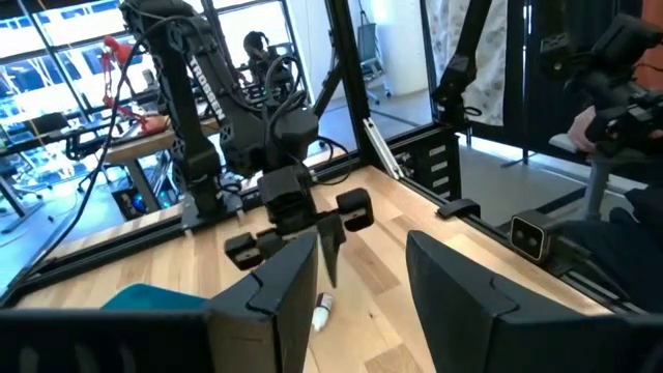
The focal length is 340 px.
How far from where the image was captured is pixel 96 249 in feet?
2.214

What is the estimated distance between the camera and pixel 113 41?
182.6cm

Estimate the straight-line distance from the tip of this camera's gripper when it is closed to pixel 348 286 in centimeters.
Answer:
34.0

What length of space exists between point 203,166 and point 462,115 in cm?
59.7

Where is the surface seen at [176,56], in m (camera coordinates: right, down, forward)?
(-0.248, -0.210, 0.525)

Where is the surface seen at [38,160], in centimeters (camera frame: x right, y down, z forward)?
(-327.2, -33.0, 368.3)

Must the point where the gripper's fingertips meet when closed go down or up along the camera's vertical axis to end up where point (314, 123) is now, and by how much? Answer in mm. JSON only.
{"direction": "up", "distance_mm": 101}

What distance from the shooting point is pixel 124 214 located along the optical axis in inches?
92.11

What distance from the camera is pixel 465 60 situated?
74.1cm

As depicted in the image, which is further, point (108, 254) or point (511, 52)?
point (511, 52)

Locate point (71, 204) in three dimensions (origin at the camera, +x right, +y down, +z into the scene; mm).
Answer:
(-2916, 165, 3700)

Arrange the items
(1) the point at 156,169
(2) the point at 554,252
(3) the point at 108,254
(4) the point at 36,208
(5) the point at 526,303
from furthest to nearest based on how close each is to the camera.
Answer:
(4) the point at 36,208 > (1) the point at 156,169 > (3) the point at 108,254 > (2) the point at 554,252 > (5) the point at 526,303

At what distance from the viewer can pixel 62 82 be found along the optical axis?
3.528m

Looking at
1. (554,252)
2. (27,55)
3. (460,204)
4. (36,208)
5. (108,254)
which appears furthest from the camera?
(36,208)

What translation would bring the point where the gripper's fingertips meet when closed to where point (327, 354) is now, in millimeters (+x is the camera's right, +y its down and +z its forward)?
(-16, 153, 239)

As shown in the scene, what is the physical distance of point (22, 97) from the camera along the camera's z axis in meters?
3.435

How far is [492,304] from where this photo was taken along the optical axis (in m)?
0.061

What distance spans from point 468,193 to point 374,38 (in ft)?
9.659

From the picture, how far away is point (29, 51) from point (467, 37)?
14.498 feet

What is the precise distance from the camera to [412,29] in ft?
11.775

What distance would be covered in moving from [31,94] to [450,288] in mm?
4750

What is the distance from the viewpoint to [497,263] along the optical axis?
16.05 inches

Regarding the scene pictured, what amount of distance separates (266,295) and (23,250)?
3968mm

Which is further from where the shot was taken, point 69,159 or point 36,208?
point 36,208

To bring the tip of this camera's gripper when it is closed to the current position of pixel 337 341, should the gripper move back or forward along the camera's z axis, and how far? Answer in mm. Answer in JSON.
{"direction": "forward", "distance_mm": 252}

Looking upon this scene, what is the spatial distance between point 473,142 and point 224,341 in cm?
308.9
